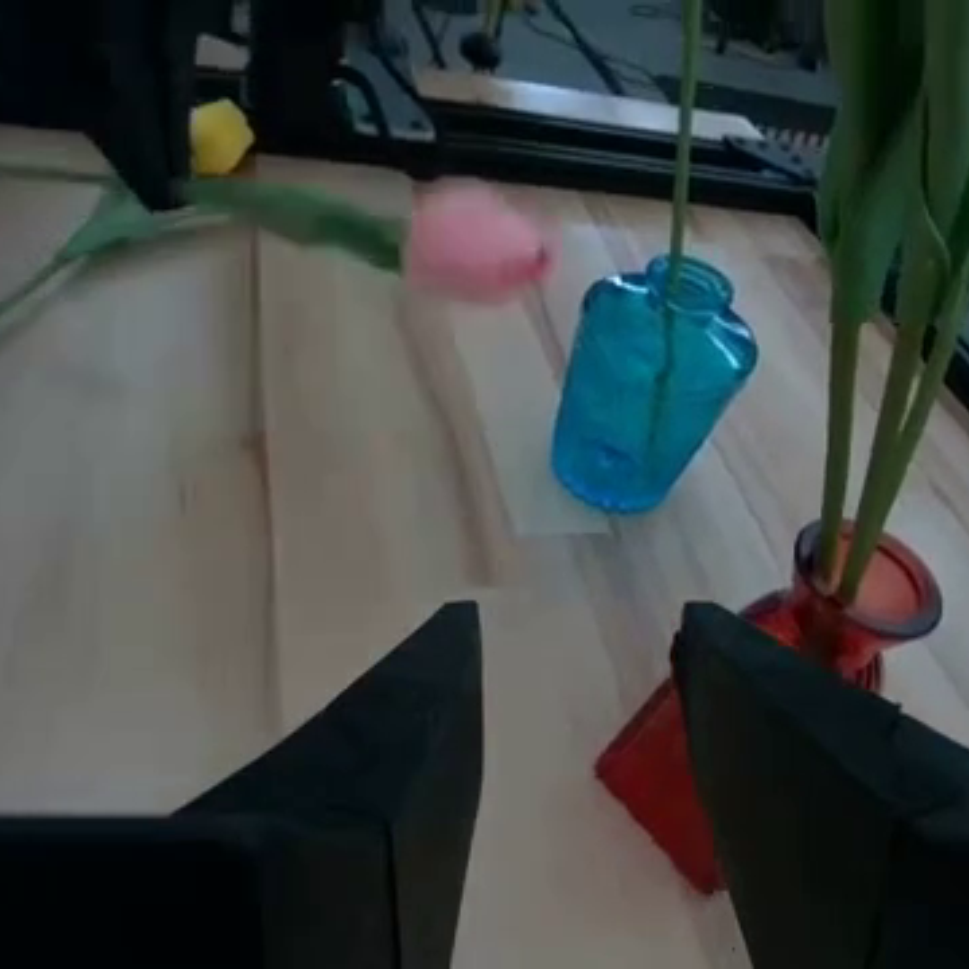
If the gripper moved left, as seen from its wrist camera, would that carry it toward the red vase at (x=841, y=631)?
Options: yes | no
no
Of the two sideways gaps around the red vase at (x=841, y=631), is the gap to the left border the larger one?
Options: yes | no
yes
